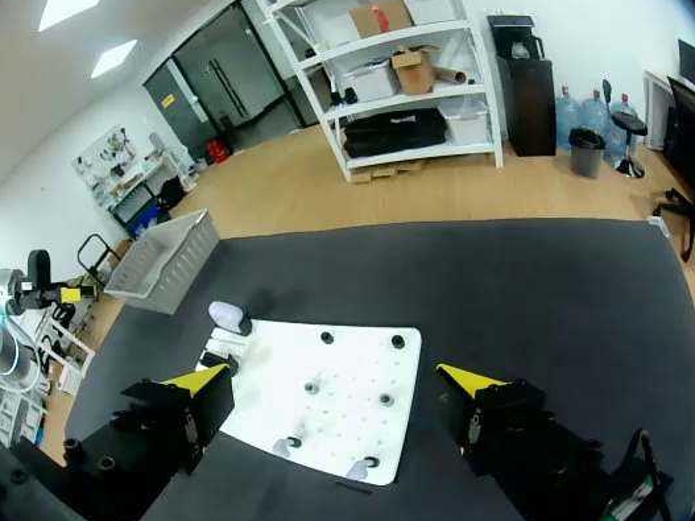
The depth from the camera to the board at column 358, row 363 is 0.272 m.
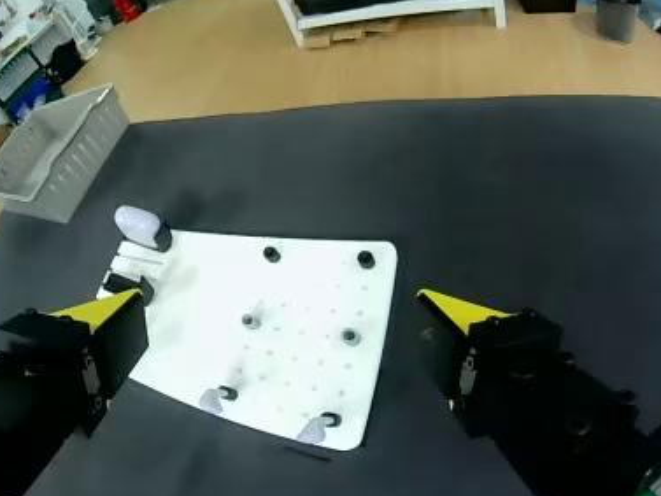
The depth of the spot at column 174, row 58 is 2.253 m.
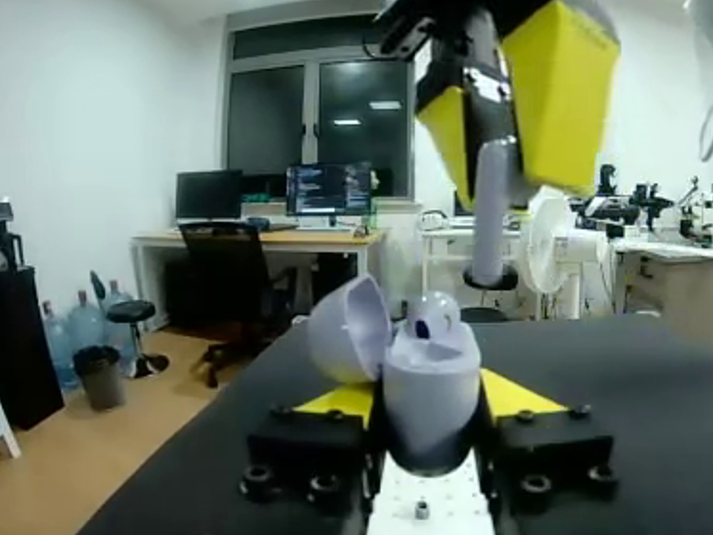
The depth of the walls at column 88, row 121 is 1.954 m.
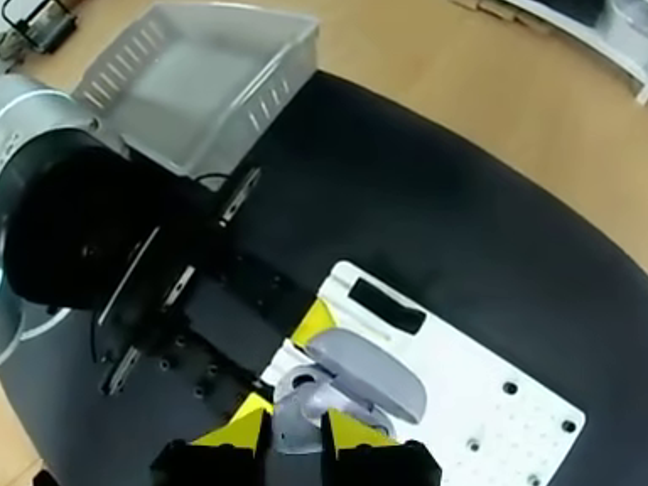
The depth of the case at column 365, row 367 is 0.113 m.
